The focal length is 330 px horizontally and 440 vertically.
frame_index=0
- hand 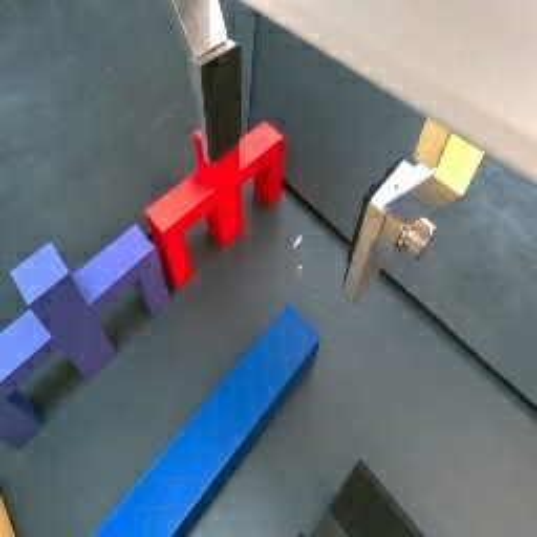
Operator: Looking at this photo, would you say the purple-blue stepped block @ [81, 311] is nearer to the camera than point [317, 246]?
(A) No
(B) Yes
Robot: B
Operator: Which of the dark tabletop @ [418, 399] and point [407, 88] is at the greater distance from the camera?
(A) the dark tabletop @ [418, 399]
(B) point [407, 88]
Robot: A
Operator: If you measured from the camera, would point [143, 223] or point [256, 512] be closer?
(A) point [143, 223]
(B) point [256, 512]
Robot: B
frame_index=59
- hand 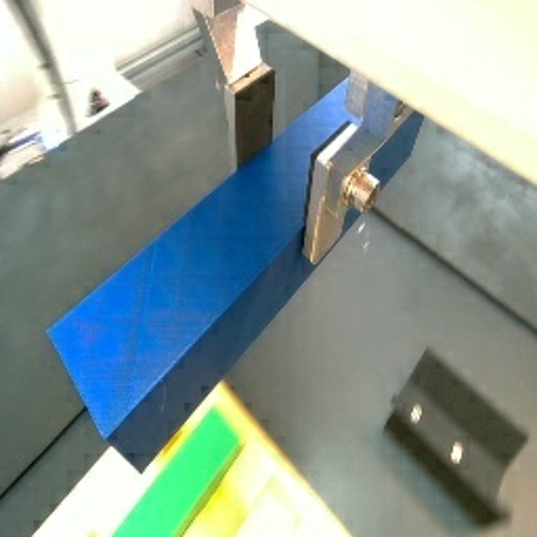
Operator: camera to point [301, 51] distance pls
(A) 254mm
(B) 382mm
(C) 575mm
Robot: C
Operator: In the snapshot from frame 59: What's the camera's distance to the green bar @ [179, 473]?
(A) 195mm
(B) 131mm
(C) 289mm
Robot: C
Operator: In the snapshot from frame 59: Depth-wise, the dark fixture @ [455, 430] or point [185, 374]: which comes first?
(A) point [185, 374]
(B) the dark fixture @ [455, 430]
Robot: A
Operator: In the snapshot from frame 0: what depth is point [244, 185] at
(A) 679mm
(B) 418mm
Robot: B
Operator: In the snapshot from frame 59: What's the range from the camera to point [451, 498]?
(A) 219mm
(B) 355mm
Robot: B
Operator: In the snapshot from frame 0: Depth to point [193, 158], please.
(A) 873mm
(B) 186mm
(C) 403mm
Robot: C
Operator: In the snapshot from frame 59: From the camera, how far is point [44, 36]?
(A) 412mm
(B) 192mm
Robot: A
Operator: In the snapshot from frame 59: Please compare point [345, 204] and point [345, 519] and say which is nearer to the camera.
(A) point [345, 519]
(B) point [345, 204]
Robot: B
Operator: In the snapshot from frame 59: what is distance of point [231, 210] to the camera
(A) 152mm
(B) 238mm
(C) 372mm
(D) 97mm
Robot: A
